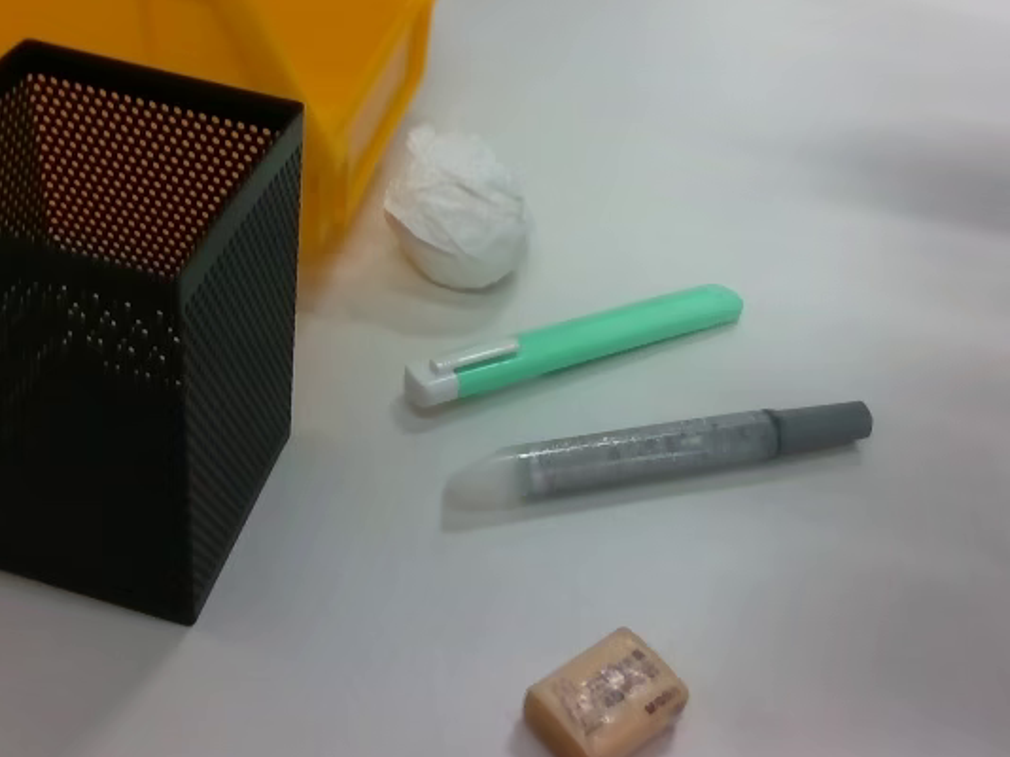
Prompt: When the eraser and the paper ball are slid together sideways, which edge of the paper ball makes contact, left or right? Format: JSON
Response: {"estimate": "right"}

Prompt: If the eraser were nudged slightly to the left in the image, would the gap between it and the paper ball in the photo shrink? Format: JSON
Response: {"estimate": "yes"}

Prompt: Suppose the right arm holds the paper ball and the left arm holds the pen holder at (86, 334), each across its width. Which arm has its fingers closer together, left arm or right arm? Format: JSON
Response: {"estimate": "right arm"}

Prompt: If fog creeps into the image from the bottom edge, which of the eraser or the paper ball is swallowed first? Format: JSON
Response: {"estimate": "the eraser"}

